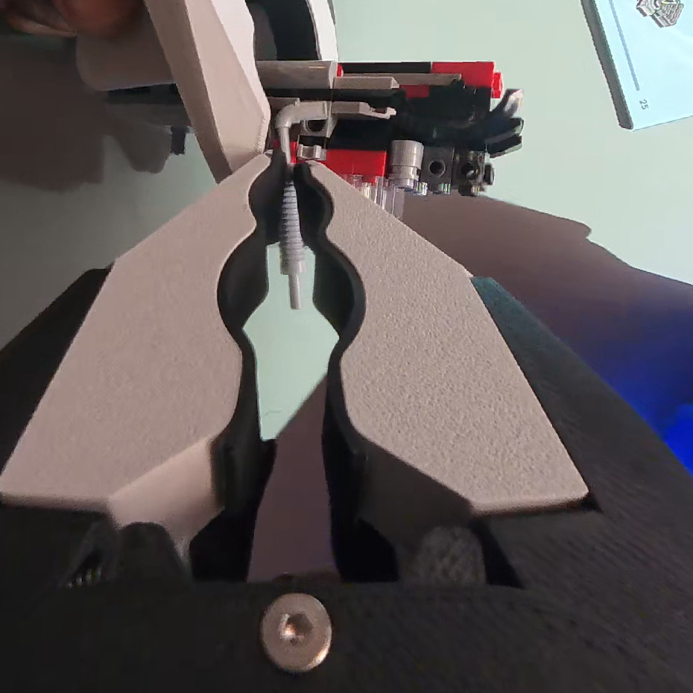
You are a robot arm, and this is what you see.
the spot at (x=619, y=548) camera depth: 7 cm
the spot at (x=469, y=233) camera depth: 24 cm
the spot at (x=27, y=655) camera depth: 5 cm
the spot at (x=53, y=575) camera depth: 6 cm
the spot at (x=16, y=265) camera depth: 24 cm
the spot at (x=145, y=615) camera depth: 6 cm
